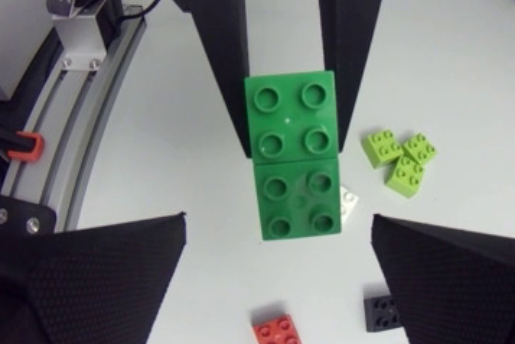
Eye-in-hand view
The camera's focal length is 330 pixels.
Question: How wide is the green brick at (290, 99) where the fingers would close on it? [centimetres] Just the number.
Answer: 3.0

